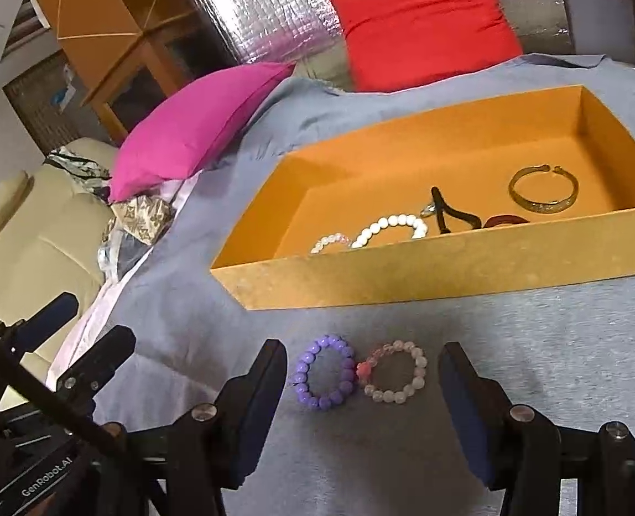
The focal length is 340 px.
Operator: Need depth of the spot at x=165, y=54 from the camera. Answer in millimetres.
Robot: 798 mm
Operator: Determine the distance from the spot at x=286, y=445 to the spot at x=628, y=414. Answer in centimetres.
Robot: 22.2 cm
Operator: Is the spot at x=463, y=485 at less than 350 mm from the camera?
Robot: yes
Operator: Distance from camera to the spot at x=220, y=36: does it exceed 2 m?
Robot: no
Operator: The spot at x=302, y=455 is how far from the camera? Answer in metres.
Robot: 0.205 m
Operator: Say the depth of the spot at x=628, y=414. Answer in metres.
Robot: 0.111 m
